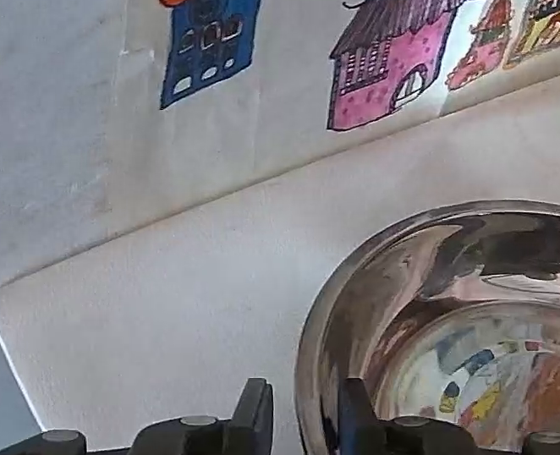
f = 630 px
- the spot at (164, 370) z-depth (cm): 20.1
- the large shiny steel bowl near (552, 379) depth (cm): 18.2
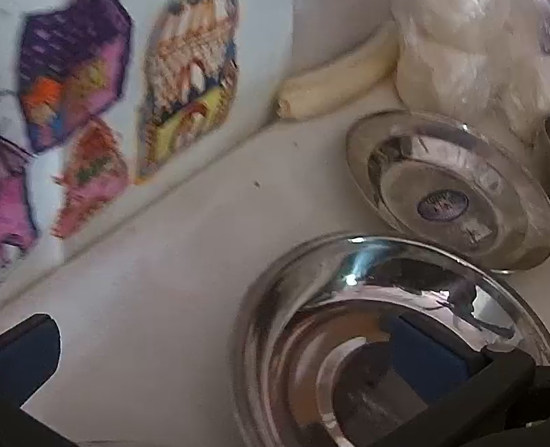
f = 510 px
- the table near (151, 272) z-depth (cm): 24.9
- the spot at (185, 429) depth (cm): 19.8
